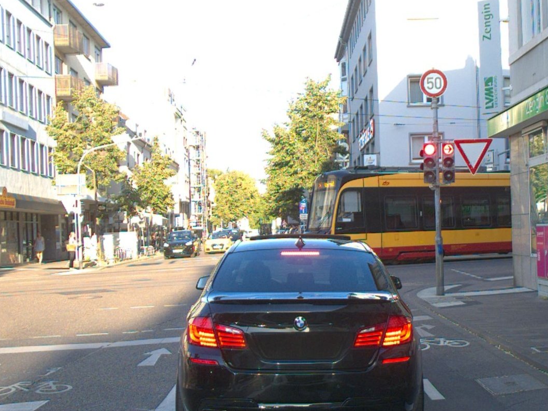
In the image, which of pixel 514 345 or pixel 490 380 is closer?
pixel 490 380

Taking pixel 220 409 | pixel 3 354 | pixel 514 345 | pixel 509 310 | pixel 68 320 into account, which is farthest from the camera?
pixel 68 320

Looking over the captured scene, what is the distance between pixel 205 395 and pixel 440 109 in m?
42.8

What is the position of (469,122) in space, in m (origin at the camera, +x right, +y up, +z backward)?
(11.01, 4.43, -46.67)

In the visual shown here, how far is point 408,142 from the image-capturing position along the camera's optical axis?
46.7 meters

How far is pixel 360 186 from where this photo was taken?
99.3 ft

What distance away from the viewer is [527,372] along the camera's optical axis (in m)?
8.29

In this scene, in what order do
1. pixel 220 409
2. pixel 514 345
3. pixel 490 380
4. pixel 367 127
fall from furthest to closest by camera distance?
pixel 367 127 → pixel 514 345 → pixel 490 380 → pixel 220 409

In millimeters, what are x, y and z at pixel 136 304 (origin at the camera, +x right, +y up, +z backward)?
(-2911, -1995, -17905)

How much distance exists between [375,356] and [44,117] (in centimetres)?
4857

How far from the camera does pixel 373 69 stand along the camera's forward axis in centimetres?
4912

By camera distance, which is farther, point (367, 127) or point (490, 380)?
point (367, 127)

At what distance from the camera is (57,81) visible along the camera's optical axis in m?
54.3

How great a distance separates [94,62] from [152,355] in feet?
191

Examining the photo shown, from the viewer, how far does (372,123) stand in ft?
162

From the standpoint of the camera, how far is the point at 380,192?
3048 cm

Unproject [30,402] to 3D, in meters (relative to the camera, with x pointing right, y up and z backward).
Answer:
(-2.25, -1.74, -7.86)

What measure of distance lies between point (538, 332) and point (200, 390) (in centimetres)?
664

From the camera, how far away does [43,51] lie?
51.9 m

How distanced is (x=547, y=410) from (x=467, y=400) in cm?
81

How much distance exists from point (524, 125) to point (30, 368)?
1124 cm

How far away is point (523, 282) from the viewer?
18017 mm

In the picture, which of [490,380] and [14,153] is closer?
[490,380]
